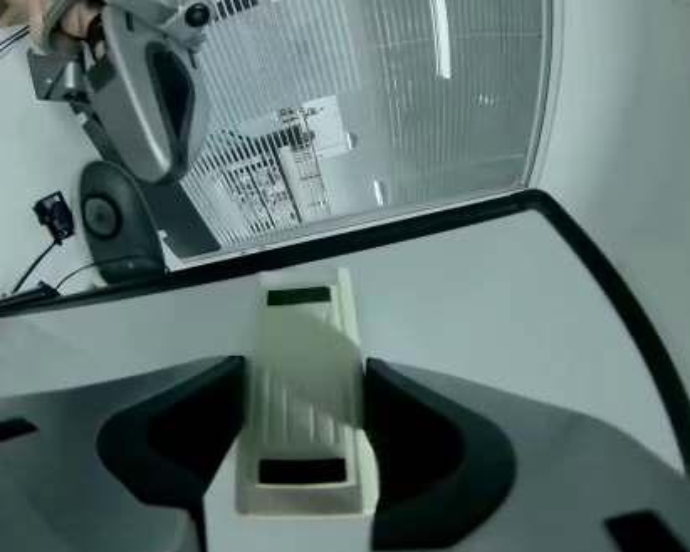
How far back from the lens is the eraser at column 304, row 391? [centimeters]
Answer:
9.6
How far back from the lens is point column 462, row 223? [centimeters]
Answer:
17.7
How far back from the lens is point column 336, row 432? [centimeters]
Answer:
8.9
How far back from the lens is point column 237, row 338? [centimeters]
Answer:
15.5
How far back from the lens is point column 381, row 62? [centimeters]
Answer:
60.1
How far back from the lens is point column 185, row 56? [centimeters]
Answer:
11.1
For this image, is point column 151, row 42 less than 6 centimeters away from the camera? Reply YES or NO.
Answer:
NO
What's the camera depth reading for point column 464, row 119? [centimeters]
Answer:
77.2
